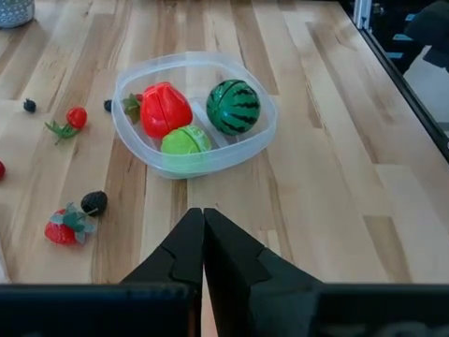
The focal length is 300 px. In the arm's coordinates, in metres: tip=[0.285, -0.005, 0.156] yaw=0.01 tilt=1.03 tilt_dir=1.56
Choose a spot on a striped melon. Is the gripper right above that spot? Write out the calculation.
Striped melon: at (232, 101)
Spot straight below the gripper: (187, 329)
Error right in the image ≈ 0.047 m
Error up in the image ≈ 0.205 m
Image right, in the arm's axes = (cos(yaw), sin(yaw)) = (cos(0.01), sin(0.01)) = (1.000, 0.010)
Image up, in the arm's axes = (-sin(yaw), cos(yaw)) = (-0.010, 1.000)
Move = error right × image right + error up × image up = 0.047 × (1.000, 0.010) + 0.205 × (-0.010, 1.000) = (0.045, 0.205) m
Target = tip + move = (0.285, -0.005) + (0.045, 0.205) = (0.330, 0.200) m
Length of the move = √(0.045² + 0.205²) = 0.210 m
Lined up (within 0.02 m)? 0.210 ≥ 0.02, so no
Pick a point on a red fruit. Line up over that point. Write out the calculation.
Red fruit: at (77, 116)
Spot straight below the gripper: (187, 329)
Error right in the image ≈ -0.131 m
Error up in the image ≈ 0.226 m
Image right, in the arm's axes = (cos(yaw), sin(yaw)) = (cos(0.01), sin(0.01)) = (1.000, 0.010)
Image up, in the arm's axes = (-sin(yaw), cos(yaw)) = (-0.010, 1.000)
Move = error right × image right + error up × image up = -0.131 × (1.000, 0.010) + 0.226 × (-0.010, 1.000) = (-0.133, 0.225) m
Target = tip + move = (0.285, -0.005) + (-0.133, 0.225) = (0.152, 0.220) m
Length of the move = √((-0.133)² + 0.225²) = 0.261 m
Lined up to begin with (within 0.02 m)? 0.261 ≥ 0.02, so no
